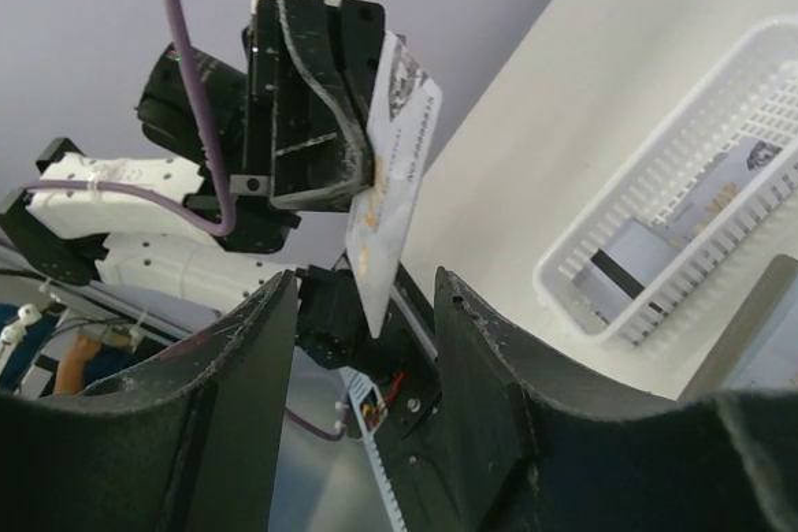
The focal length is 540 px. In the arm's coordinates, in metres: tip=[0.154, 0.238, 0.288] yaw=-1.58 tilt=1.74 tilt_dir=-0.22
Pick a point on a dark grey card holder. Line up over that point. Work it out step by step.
Dark grey card holder: pixel (779, 334)
Where the gripper would land: below the image
Offset right in the image ≈ 0.055 m
Offset up in the image ≈ 0.080 m
Image right, in the arm's axes = (cos(yaw), sin(yaw)) = (cos(-1.58), sin(-1.58)) = (-0.009, -1.000)
Image up, in the arm's axes = (-sin(yaw), cos(yaw)) = (1.000, -0.009)
Move = offset right × image right + offset up × image up = 0.055 × (-0.009, -1.000) + 0.080 × (1.000, -0.009) = (0.080, -0.056) m
Target = tip + move = (0.154, 0.238) + (0.080, -0.056) = (0.234, 0.182) m
Length of the move = √(0.080² + (-0.056)²) = 0.098 m
Already lined up (within 0.02 m)? 0.098 ≥ 0.02, so no
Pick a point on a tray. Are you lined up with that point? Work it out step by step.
Tray: pixel (741, 62)
Where the gripper would land: below the image
Offset right in the image ≈ 0.156 m
Offset up in the image ≈ 0.282 m
Image right, in the arm's axes = (cos(yaw), sin(yaw)) = (cos(-1.58), sin(-1.58)) = (-0.009, -1.000)
Image up, in the arm's axes = (-sin(yaw), cos(yaw)) = (1.000, -0.009)
Move = offset right × image right + offset up × image up = 0.156 × (-0.009, -1.000) + 0.282 × (1.000, -0.009) = (0.281, -0.159) m
Target = tip + move = (0.154, 0.238) + (0.281, -0.159) = (0.435, 0.079) m
Length of the move = √(0.281² + (-0.159)²) = 0.323 m
Lined up (within 0.02 m)? 0.323 ≥ 0.02, so no
